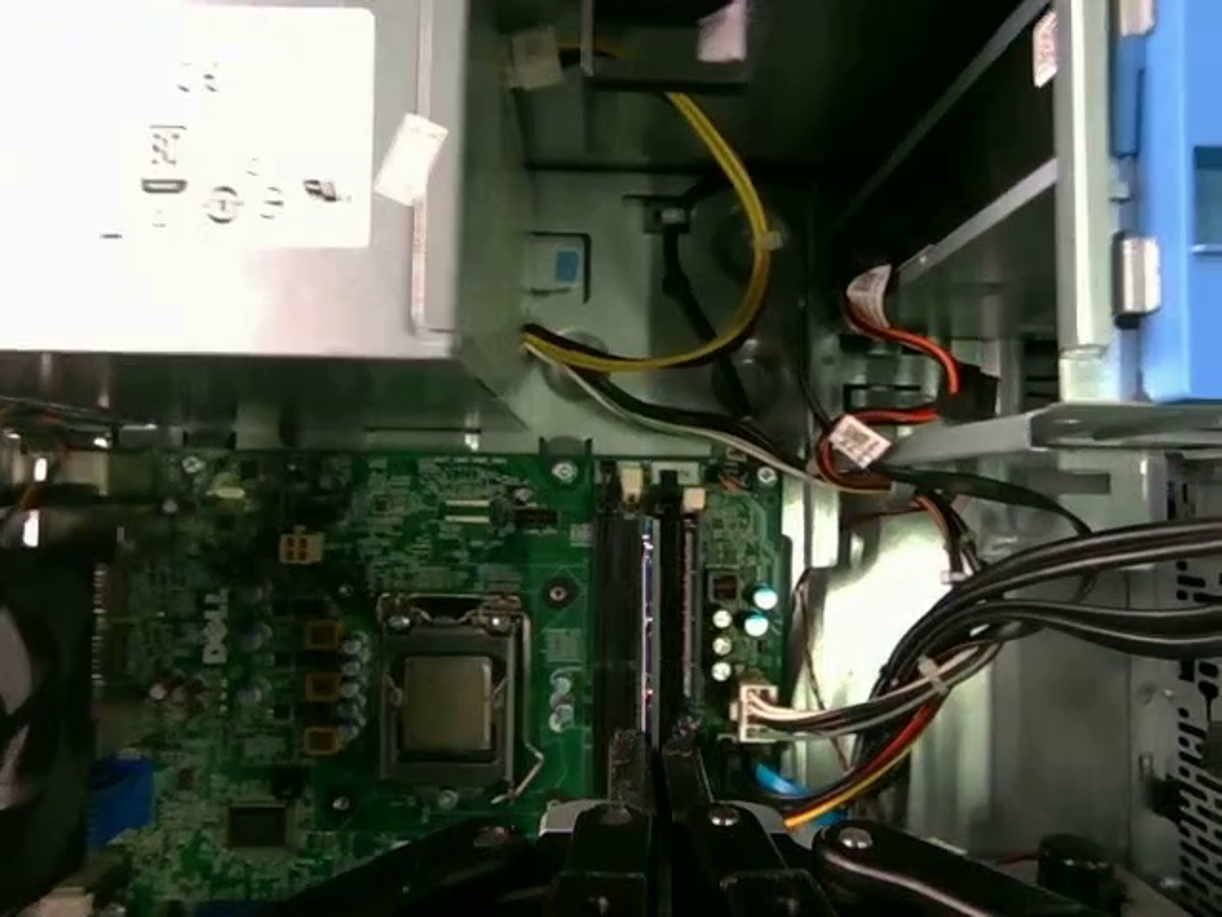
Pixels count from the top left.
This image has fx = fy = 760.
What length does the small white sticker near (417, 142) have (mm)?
Approximately 15 mm
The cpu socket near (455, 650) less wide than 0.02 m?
No
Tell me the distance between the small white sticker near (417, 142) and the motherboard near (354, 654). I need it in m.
Approximately 0.186 m
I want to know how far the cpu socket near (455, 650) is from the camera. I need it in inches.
Approximately 10.4 in
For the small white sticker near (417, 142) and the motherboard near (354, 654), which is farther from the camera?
The motherboard
